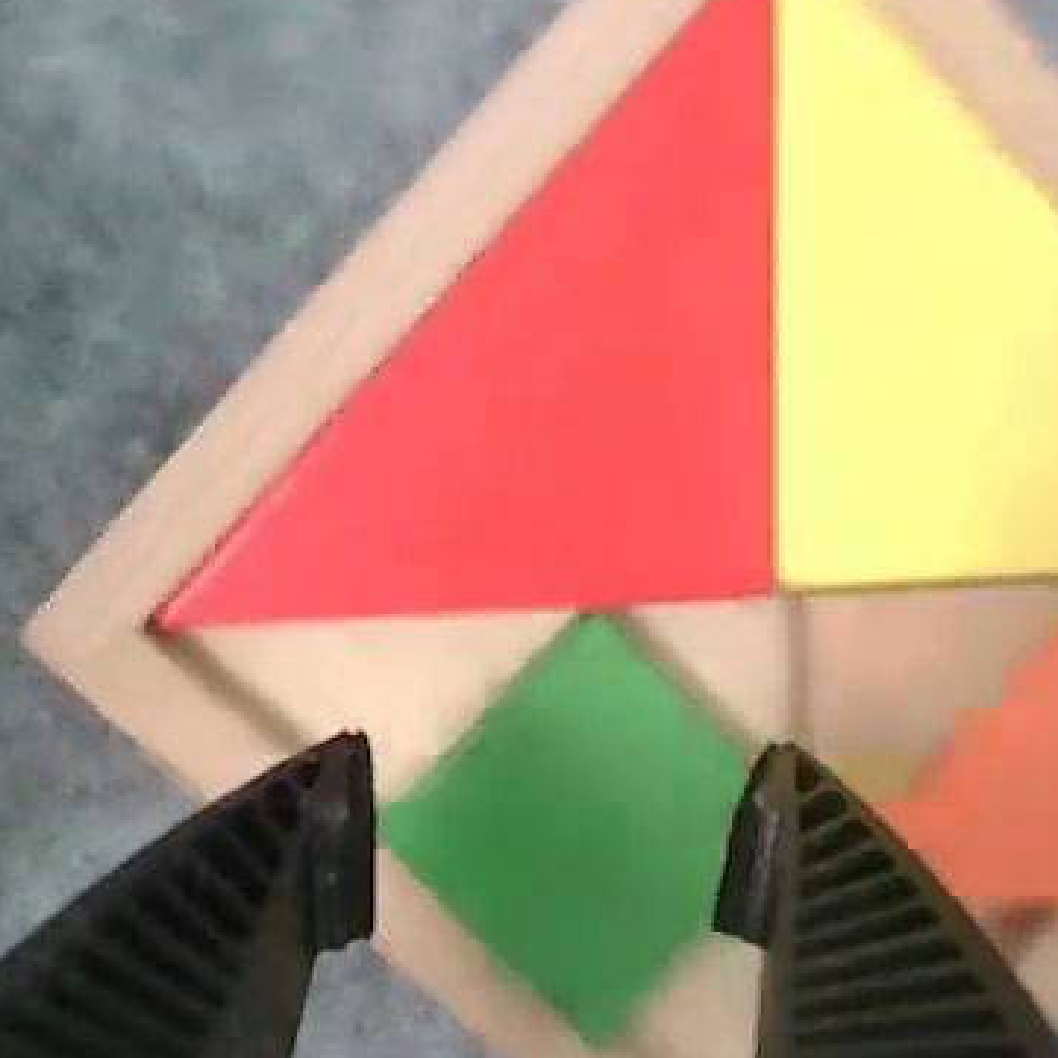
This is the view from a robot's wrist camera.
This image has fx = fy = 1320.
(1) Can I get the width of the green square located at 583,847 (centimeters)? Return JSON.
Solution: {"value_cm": 3.8}
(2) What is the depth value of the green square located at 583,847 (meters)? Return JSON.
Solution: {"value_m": 0.153}
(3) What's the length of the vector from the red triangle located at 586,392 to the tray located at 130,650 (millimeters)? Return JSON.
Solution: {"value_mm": 58}
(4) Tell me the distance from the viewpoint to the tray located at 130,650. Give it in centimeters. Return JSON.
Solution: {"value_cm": 14.9}
